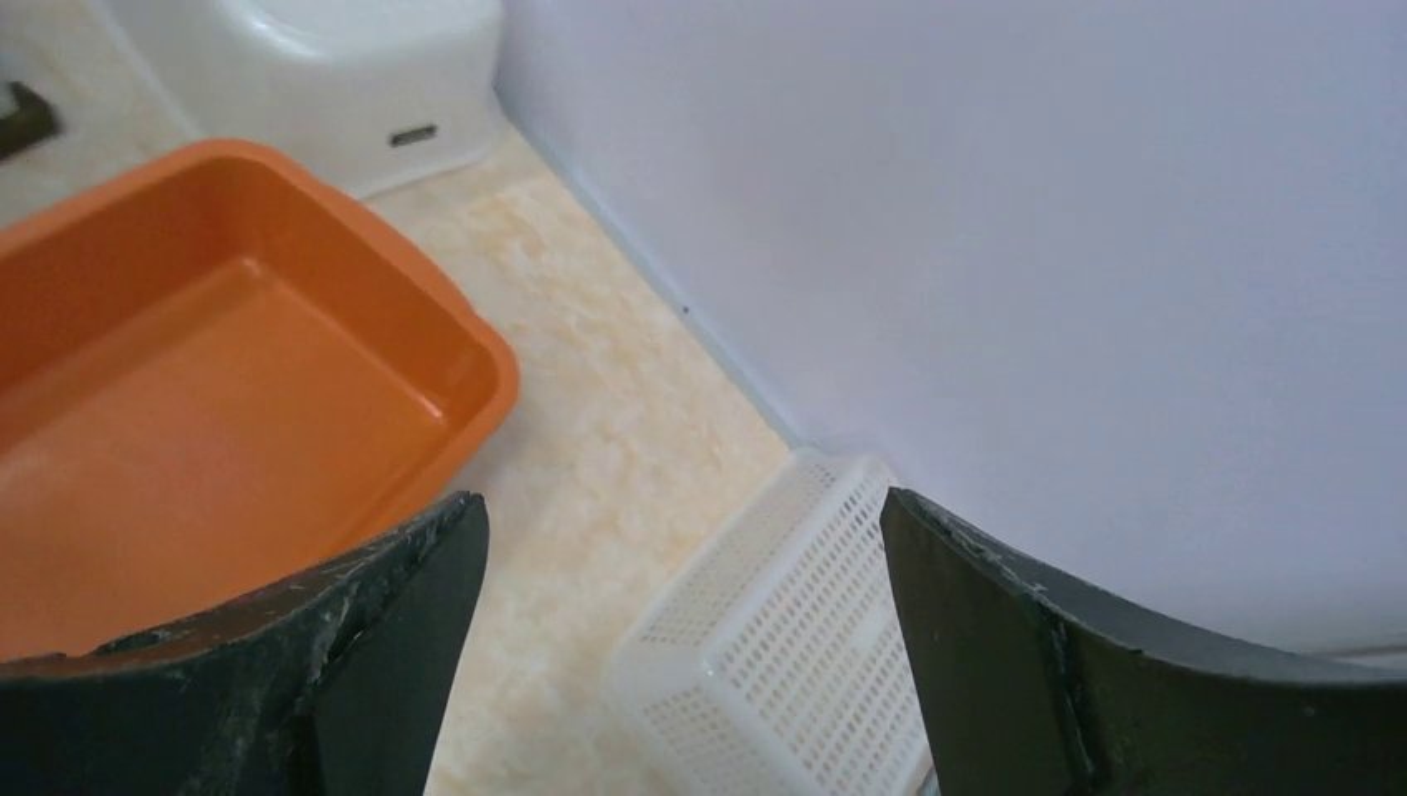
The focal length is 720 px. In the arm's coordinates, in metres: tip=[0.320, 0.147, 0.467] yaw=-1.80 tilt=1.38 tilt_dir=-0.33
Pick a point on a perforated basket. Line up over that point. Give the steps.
Perforated basket: at (759, 684)
Spot straight below the gripper: (391, 697)
Error right in the image: about 0.241 m
Error up in the image: about 0.012 m
Image right, in the arm's axes = (cos(yaw), sin(yaw)) = (cos(-1.80), sin(-1.80)) = (-0.227, -0.974)
Image up, in the arm's axes = (-sin(yaw), cos(yaw)) = (0.974, -0.227)
Move = error right * image right + error up * image up = 0.241 * (-0.227, -0.974) + 0.012 * (0.974, -0.227) = (-0.043, -0.237) m
Target = tip + move = (0.320, 0.147) + (-0.043, -0.237) = (0.277, -0.090) m
Distance to move = sqrt((-0.043)^2 + (-0.237)^2) = 0.241 m
Lined up already (within 0.02 m)? 0.241 >= 0.02, so no
